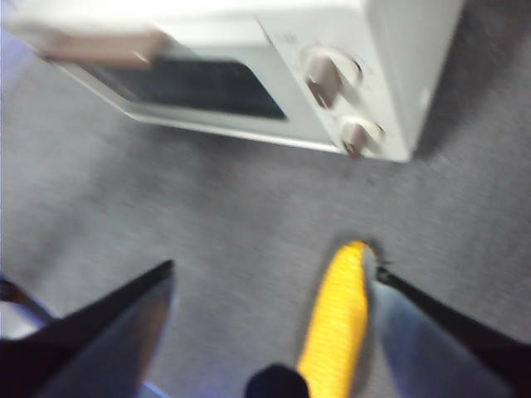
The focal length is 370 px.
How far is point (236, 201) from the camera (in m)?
0.406
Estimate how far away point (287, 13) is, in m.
0.195
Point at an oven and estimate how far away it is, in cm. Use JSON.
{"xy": [248, 49], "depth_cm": 23.9}
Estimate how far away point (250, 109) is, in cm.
33.4
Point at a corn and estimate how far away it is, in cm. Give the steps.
Pixel: (335, 323)
Edge pixels: (312, 312), (368, 328)
Size in pixels = sqrt((368 - 312)**2 + (328 - 312)**2) = 58 px
Real size ~ 4.6 cm
Depth = focal length * real size / size in pixels = 370 * 4.6 / 58 = 29.3 cm
